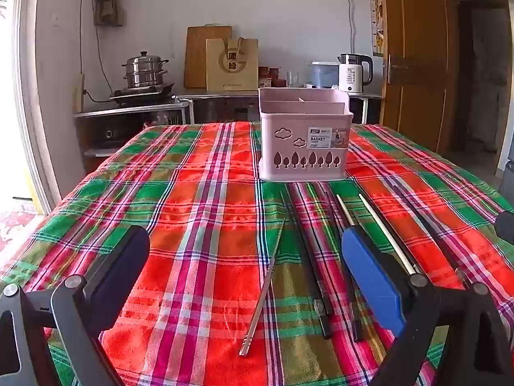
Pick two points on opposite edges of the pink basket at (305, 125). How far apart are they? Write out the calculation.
True size ≈ 14.0 cm
Opposite edges: (261, 134), (349, 134)
Apparent size = 349 - 261 = 88 px
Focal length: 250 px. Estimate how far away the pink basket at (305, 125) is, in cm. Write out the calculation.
Distance from the camera = focal length · true size / apparent size = 250 · 14.0 / 88 = 39.8 cm
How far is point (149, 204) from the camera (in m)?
0.33
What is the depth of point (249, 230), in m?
0.29
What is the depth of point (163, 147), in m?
0.57
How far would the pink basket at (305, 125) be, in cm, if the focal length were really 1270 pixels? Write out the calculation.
Distance from the camera = focal length · true size / apparent size = 1270 · 14.0 / 88 = 202.0 cm
